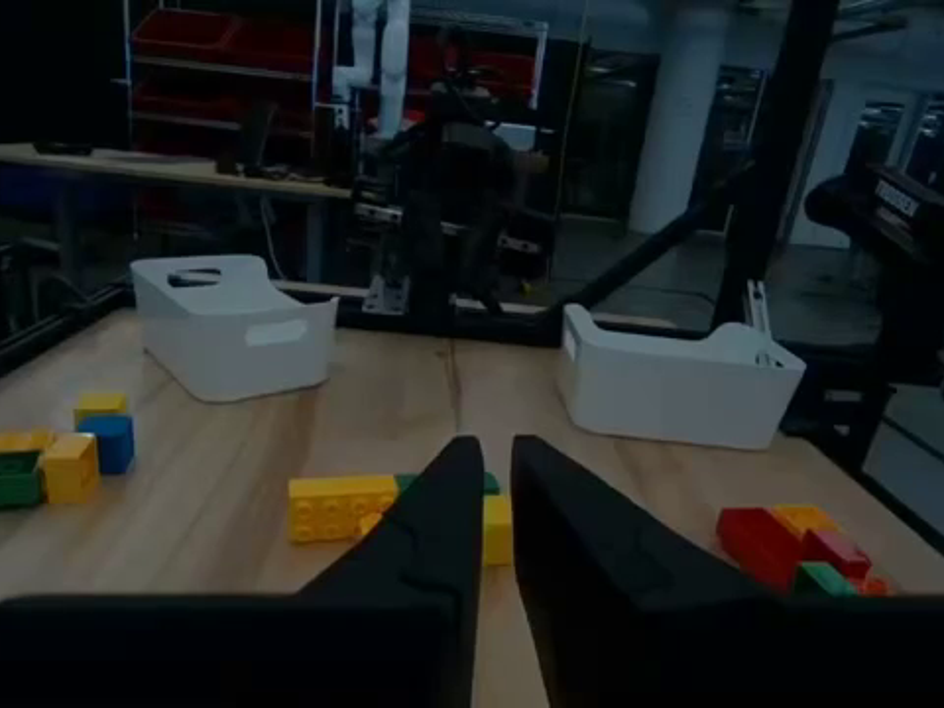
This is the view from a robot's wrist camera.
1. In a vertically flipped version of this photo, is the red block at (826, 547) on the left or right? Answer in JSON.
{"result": "right"}
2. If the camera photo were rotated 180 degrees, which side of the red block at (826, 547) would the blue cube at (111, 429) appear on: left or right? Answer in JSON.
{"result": "right"}
